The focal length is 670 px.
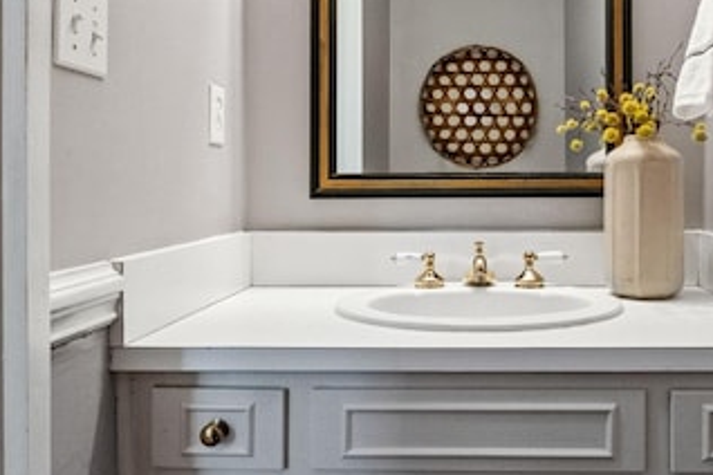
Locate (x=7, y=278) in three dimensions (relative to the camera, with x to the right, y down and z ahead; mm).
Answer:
(-347, 38, 762)

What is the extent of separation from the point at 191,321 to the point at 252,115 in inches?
21.5

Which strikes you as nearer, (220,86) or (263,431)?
(263,431)

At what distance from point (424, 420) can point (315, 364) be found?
17 centimetres

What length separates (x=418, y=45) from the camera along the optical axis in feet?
4.70

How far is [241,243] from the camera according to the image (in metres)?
1.45

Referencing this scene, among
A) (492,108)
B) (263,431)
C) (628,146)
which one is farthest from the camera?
(492,108)

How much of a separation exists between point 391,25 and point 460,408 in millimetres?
865

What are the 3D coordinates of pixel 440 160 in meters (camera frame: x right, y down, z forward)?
(0.19, -0.17, 1.46)

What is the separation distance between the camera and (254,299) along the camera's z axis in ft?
4.45

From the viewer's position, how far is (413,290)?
1.37 meters

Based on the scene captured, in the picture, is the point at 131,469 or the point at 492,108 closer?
the point at 131,469

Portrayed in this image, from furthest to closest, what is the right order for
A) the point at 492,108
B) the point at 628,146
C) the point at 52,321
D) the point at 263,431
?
the point at 492,108 → the point at 628,146 → the point at 263,431 → the point at 52,321

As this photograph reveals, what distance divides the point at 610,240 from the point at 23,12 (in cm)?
101

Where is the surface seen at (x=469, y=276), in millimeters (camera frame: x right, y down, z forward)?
(237, 79, 1371)

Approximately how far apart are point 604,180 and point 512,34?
376 millimetres

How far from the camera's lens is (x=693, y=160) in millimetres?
1356

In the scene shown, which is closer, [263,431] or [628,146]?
[263,431]

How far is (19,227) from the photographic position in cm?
76

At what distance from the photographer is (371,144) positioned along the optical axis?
1482 millimetres

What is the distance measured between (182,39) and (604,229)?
2.88ft

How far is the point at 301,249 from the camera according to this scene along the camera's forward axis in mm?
1496

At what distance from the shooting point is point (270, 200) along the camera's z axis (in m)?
1.53
